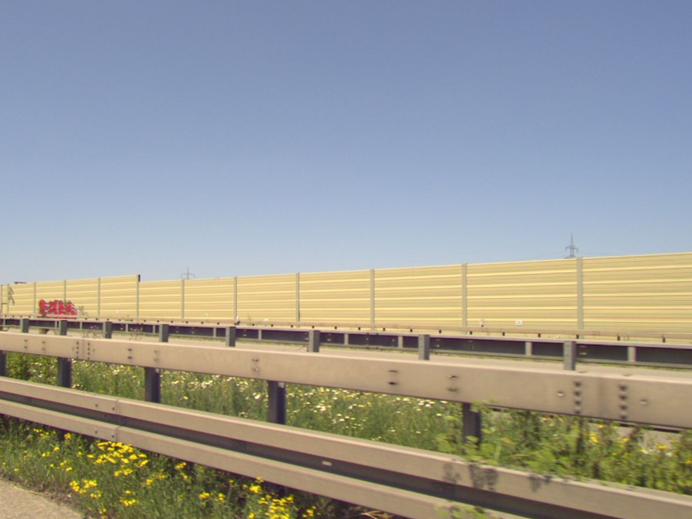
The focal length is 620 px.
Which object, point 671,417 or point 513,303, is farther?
point 513,303

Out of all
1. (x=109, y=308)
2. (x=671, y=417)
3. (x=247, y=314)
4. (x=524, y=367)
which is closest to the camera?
(x=671, y=417)

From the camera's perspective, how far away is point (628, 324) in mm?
25710

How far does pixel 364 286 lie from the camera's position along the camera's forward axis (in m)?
32.7

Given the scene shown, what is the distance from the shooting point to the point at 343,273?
33465 millimetres

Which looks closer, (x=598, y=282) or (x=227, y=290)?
(x=598, y=282)

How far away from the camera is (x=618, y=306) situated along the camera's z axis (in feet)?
85.1

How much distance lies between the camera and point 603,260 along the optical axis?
2636 centimetres

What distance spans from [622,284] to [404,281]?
9635 mm

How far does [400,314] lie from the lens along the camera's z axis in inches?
1232

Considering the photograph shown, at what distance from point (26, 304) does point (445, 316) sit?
40.1 metres

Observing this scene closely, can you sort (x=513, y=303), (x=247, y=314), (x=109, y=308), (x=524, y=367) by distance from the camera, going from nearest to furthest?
(x=524, y=367)
(x=513, y=303)
(x=247, y=314)
(x=109, y=308)

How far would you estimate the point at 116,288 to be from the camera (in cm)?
4508

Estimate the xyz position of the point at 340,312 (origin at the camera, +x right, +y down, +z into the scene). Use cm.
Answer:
(-38, 278, 3347)

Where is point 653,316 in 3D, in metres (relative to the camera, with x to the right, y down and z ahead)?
(11.61, 2.15, 25.19)

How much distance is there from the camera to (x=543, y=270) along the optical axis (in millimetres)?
27617

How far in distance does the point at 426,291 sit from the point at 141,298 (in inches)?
883

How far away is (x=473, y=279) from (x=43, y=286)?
127 ft

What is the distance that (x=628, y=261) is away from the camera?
84.8ft

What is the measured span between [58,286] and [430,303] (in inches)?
1343

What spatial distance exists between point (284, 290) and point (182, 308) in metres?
8.90

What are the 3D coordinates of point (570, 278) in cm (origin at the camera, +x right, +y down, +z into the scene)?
(918, 80, 2702)

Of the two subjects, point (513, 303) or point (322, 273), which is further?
point (322, 273)
